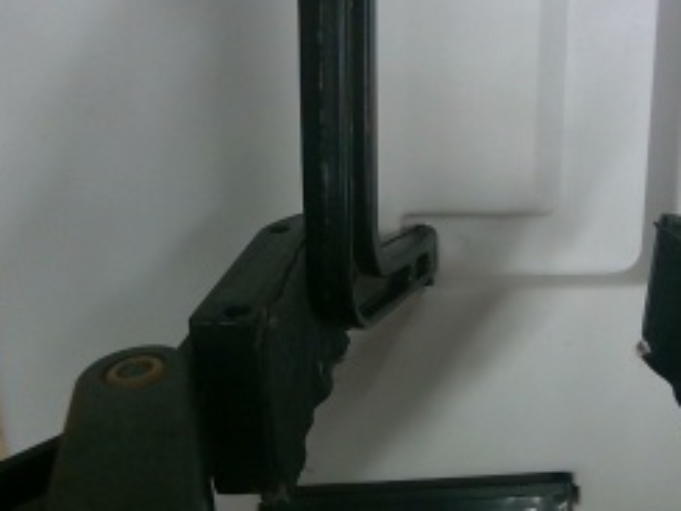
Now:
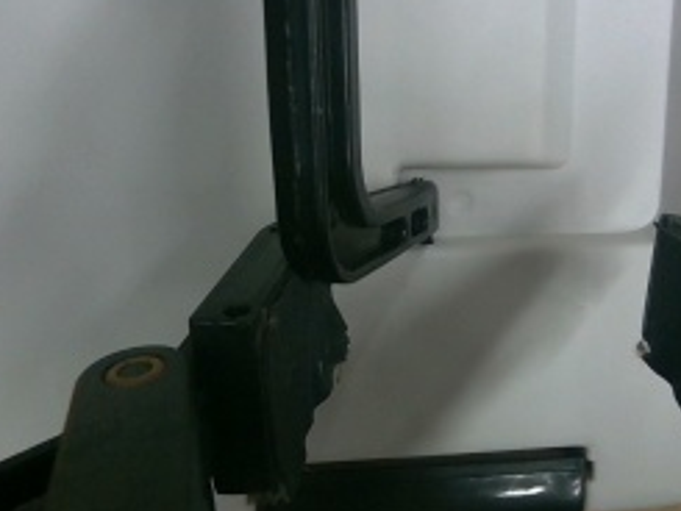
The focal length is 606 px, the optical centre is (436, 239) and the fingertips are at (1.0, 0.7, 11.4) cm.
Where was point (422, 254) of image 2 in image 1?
[424, 294]
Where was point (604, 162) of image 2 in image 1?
[590, 207]
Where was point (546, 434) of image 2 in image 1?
[534, 459]
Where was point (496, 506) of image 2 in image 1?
out of view
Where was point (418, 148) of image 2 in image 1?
[421, 197]
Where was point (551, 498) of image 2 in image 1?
out of view
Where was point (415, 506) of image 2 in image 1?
out of view
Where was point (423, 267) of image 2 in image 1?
[426, 305]
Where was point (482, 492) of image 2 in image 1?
out of view
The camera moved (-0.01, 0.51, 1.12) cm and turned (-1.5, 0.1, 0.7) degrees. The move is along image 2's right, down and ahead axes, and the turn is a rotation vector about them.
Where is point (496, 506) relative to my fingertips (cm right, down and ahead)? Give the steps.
Same point in image 1: out of view, so can't triangulate
Depth by eye ≈ 12.8 cm
Right of the camera = (x − centre x) × depth ÷ focal length = (496 − 436) × 12.8 ÷ 606 = 1.3 cm
Down from the camera = (y − centre y) × depth ÷ focal length = (506 − 239) × 12.8 ÷ 606 = 5.6 cm
From the fingertips = (right, down, depth) − fingertips = (1.3, 5.6, 12.8) − (1.0, 0.7, 11.4) = (0.3, 4.9, 1.4) cm
If I closed now, would that point be between the fingertips? no
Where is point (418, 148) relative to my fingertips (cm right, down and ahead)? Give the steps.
Same point in image 1: (421, 197)
Lens distortion: small
Corrected for the turn = (421, 197) rotated by (1.5, -0.1, -0.7) degrees = (419, 181)
Parallax in y = 181 − 148 = 33 px
Pixels from centre = 181 − 239 = -58 px
Depth = (focal length × move down − pixels from centre × move ahead) ÷ parallax = (606 × 0.51 − (-58) × 1.12) ÷ 33 = (309.06 − (-64.96)) ÷ 33 = 374.02 ÷ 33 = 11.3 cm
Right of the camera = (x − centre x) × depth ÷ focal length = (418 − 436) × 11.3 ÷ 606 = -0.3 cm
Down from the camera = (y − centre y) × depth ÷ focal length = (148 − 239) × 11.3 ÷ 606 = -1.7 cm
From the fingertips = (right, down, depth) − fingertips = (-0.3, -1.7, 11.3) − (1.0, 0.7, 11.4) = (-1.3, -2.4, -0.1) cm
If I closed now, would that point be between the fingertips? no
